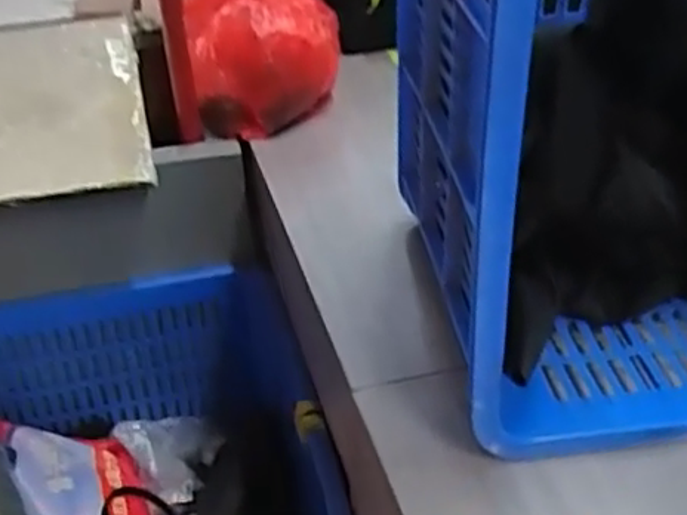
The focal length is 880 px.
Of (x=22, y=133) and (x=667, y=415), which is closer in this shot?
(x=667, y=415)

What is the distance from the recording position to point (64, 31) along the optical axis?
1.11 metres

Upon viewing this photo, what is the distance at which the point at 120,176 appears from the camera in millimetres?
820

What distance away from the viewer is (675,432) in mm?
551

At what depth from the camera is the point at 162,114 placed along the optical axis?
125.0 centimetres

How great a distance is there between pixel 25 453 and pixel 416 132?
548 millimetres

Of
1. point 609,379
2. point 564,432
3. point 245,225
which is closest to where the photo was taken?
point 564,432

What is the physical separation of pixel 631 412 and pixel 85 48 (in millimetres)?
810

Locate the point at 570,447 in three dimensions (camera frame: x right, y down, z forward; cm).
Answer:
(14.4, 12.1, 54.8)

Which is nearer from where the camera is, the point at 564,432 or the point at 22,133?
the point at 564,432

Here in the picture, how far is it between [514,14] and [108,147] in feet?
1.74

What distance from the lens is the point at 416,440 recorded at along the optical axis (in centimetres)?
56.9

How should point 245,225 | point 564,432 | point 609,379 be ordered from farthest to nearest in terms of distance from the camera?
point 245,225
point 609,379
point 564,432

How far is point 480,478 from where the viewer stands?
0.56 meters

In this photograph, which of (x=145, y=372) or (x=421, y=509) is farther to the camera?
(x=145, y=372)

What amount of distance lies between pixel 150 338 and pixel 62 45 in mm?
390

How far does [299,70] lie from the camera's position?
92.2cm

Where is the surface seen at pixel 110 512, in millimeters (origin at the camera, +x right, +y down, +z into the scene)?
(-246, 269, 914)

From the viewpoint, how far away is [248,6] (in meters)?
0.89

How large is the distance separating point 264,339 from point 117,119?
0.906ft

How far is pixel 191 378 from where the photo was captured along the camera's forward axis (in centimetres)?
100.1

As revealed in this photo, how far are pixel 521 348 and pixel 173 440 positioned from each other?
613 mm

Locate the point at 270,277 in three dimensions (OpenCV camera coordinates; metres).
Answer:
(-0.077, 0.022, 0.928)
